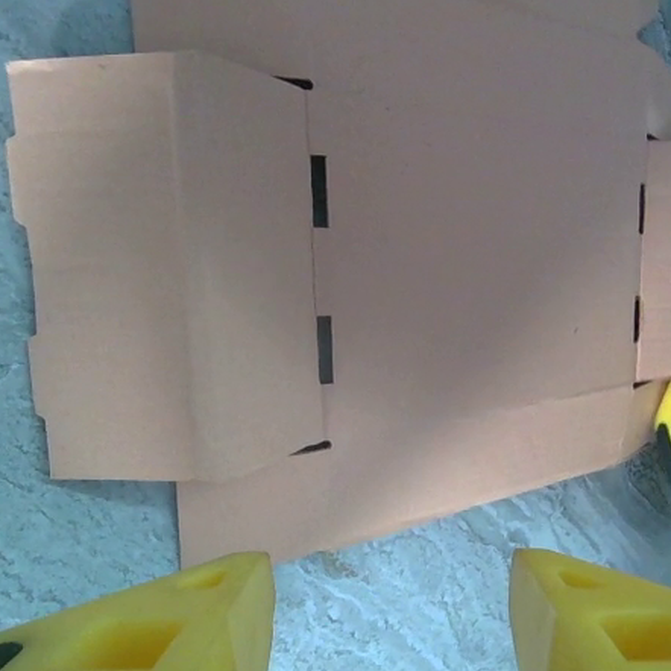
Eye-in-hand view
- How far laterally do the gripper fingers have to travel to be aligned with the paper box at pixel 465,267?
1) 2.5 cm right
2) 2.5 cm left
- 1
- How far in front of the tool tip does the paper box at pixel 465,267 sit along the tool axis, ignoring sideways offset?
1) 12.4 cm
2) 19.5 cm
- 1
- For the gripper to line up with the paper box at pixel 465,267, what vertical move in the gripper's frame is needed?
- 1.3 cm up
